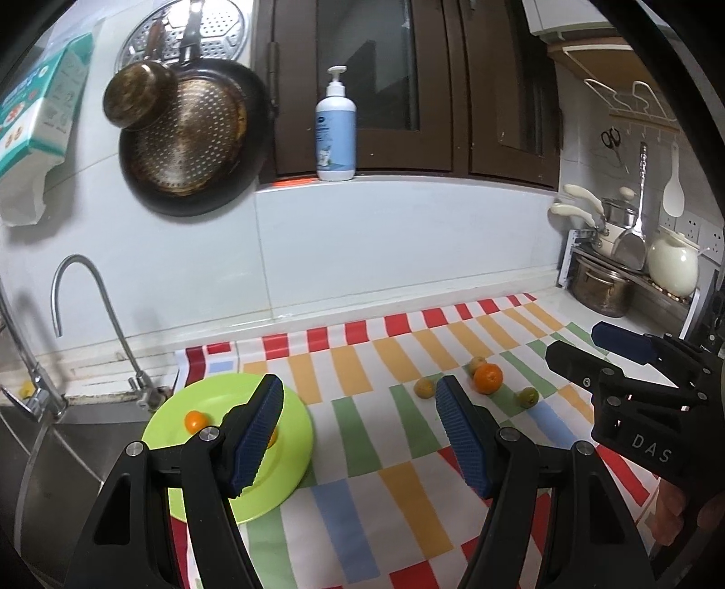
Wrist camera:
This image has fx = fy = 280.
Pick the nearer of the spot at pixel 259,501 and the yellowish fruit at 423,388.

Should be the spot at pixel 259,501.

In terms of depth, which comes first from the camera: the green plate at 295,421 or the spot at pixel 406,321?

Going with the green plate at 295,421.

Depth to the spot at pixel 331,220, please.

I'd estimate 15.6 in.

i need the depth for the spot at pixel 467,344

Approximately 17.1 in.

how far away is the spot at pixel 345,68 from the camera in this shot

Around 11.4 in.

How far is the spot at pixel 252,132 from where the picture was taken?

Close to 10.7 in.

If you stretched a string from the yellowish fruit at 423,388 straight to the green plate at 295,421, how long would it be?

About 6.3 in apart.

